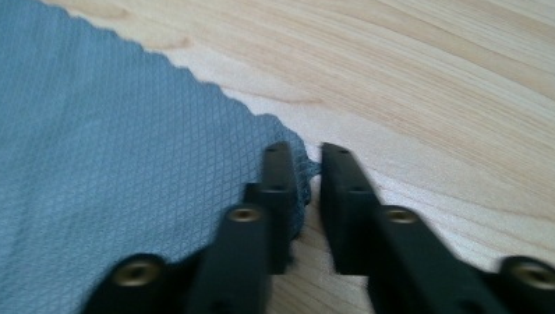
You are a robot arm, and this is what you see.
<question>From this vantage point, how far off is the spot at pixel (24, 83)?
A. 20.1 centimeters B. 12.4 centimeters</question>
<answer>B.</answer>
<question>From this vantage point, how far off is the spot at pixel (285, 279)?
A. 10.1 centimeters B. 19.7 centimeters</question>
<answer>A.</answer>
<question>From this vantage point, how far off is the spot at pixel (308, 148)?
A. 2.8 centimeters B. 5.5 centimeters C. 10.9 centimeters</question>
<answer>C.</answer>
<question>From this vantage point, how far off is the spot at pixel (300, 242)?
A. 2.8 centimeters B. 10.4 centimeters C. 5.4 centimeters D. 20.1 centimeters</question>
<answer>B.</answer>
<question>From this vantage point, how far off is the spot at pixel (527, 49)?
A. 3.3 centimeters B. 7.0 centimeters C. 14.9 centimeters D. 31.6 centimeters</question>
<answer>C.</answer>
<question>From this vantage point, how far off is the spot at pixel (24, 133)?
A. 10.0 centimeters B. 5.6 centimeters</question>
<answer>A.</answer>
